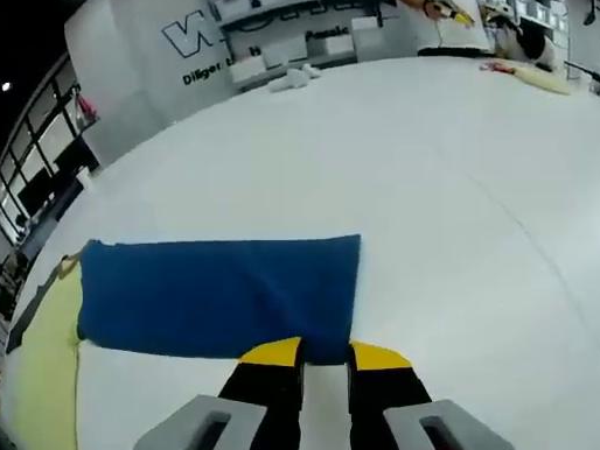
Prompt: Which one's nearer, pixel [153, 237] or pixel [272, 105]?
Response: Pixel [153, 237].

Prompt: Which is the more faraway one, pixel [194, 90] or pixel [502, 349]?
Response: Pixel [194, 90].

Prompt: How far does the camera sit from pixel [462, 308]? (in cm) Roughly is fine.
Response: 12 centimeters.

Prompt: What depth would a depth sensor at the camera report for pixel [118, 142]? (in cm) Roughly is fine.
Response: 186 centimeters.

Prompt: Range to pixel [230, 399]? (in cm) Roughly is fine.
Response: 6 centimeters.

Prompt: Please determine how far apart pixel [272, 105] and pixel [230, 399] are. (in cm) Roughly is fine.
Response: 60 centimeters.

